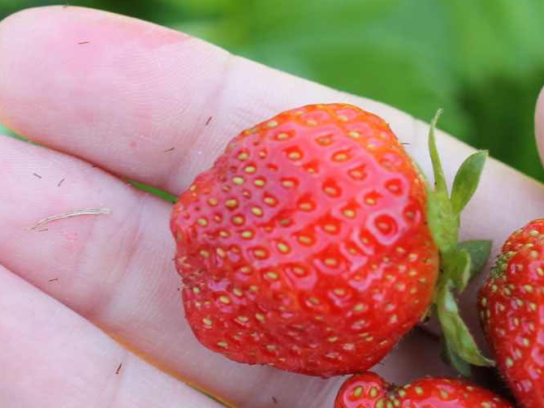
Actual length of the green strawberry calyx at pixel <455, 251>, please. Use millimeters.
32 millimeters
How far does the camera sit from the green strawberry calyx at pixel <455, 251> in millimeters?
188 millimeters
